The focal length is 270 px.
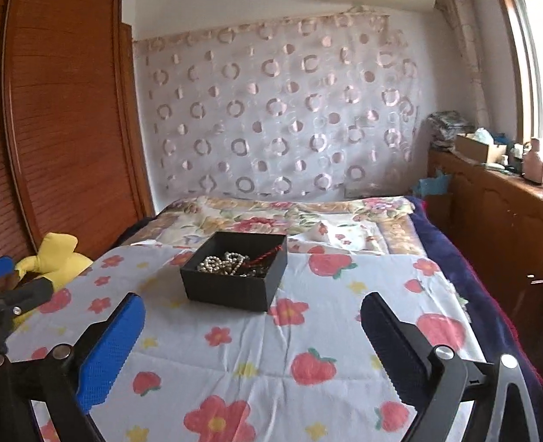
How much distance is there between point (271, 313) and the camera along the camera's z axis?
34.7 centimetres

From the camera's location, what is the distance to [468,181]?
4.517 feet

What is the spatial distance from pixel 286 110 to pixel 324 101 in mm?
315

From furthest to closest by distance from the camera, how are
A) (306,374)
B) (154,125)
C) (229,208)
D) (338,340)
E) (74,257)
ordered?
(154,125) → (229,208) → (74,257) → (338,340) → (306,374)

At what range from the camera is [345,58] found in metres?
1.755

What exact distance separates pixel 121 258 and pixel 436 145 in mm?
2284

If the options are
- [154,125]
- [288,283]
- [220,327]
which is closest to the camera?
[220,327]

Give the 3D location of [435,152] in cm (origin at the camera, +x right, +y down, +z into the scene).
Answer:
(132.5, -54.1, 179.6)

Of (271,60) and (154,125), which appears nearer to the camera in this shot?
(271,60)

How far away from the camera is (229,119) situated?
205.9 cm

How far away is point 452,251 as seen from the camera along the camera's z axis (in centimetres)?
89.3

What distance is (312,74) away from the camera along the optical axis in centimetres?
184.5

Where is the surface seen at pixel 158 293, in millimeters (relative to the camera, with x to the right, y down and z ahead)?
(-182, 118, 396)

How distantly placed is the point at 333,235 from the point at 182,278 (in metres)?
0.841

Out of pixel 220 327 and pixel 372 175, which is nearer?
pixel 220 327

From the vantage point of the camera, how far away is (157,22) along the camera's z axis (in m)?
1.755

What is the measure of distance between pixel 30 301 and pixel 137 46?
261.4 cm

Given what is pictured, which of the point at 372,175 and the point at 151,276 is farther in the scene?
the point at 372,175

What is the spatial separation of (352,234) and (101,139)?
1.247 m

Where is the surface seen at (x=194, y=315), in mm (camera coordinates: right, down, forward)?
(-107, 133, 346)

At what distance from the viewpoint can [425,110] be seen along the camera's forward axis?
5.942ft

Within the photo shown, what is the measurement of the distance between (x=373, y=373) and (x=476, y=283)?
0.739m

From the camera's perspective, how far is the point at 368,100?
1.858 m
